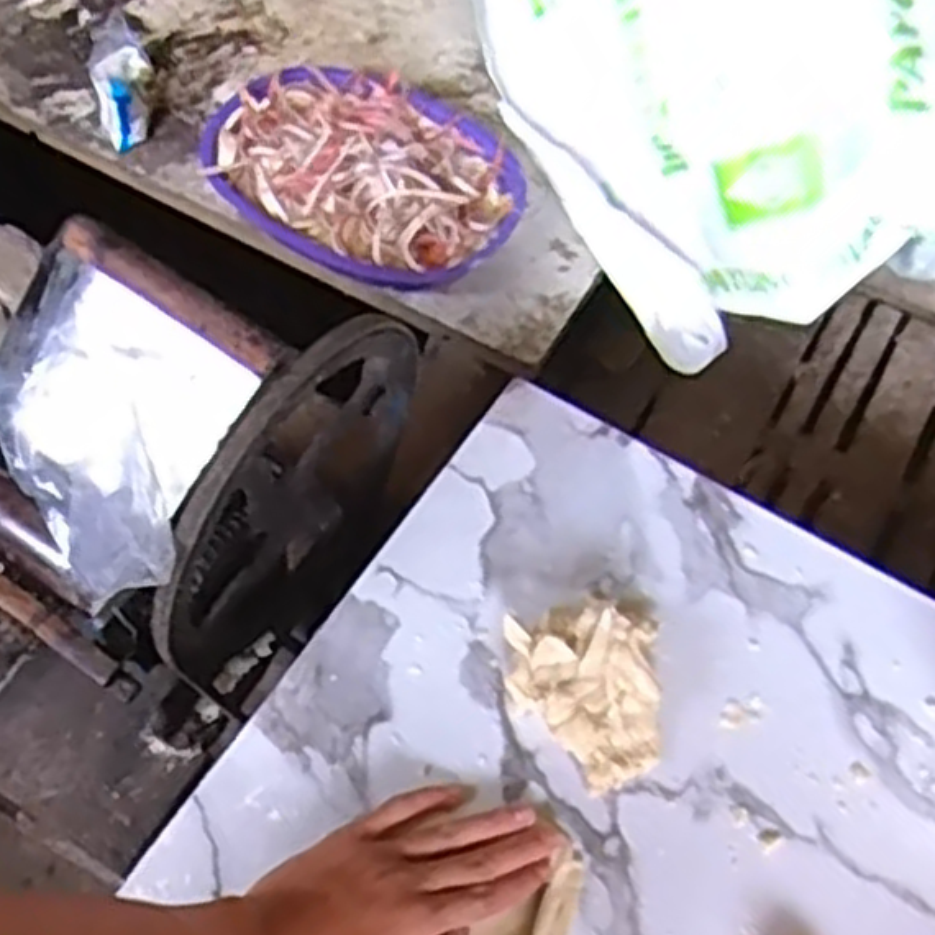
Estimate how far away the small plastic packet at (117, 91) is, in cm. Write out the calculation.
Edge pixels: (109, 15), (139, 145)
Real size ≈ 13.6 cm
Apparent size = √((139 - 109)² + (145 - 15)²) = 133 px
Focal length ≈ 1110 px
Distance = focal length × real size / apparent size = 1110 × 13.6 / 133 = 113.5 cm
